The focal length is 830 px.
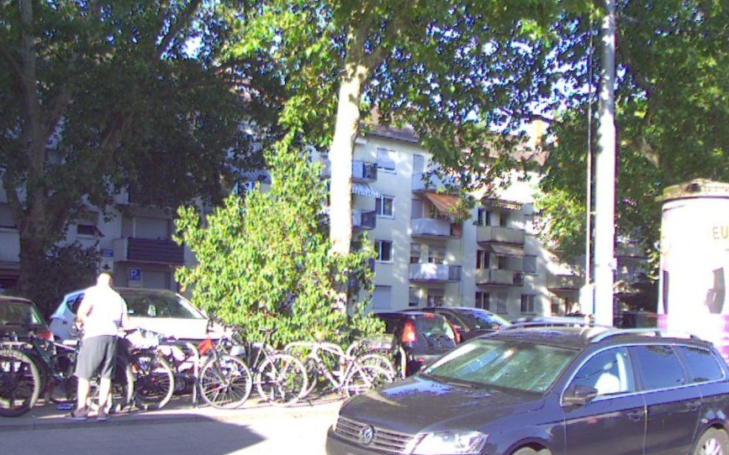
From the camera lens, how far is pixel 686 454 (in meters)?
7.75

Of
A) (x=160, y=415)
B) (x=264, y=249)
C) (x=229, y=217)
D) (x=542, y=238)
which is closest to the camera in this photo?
(x=160, y=415)

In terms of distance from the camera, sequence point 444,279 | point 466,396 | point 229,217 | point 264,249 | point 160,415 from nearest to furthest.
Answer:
point 466,396
point 160,415
point 264,249
point 229,217
point 444,279

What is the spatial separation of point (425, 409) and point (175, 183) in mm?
30818

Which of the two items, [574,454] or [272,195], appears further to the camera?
[272,195]

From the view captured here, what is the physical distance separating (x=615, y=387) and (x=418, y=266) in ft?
152

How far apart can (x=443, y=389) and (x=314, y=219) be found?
7.71 m

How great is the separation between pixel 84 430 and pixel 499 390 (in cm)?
450

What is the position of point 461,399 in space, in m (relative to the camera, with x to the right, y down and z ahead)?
(0.75, 1.30, 6.63)

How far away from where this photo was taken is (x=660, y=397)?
7563mm

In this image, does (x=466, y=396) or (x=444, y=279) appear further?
(x=444, y=279)

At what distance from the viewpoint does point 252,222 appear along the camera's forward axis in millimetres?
14925

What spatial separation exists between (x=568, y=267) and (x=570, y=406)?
59.3m

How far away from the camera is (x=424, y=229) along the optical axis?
177 ft

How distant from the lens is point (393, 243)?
53755 millimetres

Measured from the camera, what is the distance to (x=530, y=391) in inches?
267

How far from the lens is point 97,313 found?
9056mm

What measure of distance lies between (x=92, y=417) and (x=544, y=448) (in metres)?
4.94

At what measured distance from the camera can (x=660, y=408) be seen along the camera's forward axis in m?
7.56

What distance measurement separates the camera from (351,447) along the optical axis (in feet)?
22.2

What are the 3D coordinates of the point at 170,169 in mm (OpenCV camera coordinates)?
(-8228, -2354, 35058)

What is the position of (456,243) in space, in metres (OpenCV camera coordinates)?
(5.94, 1.06, 57.19)

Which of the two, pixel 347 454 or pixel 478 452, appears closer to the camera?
pixel 478 452
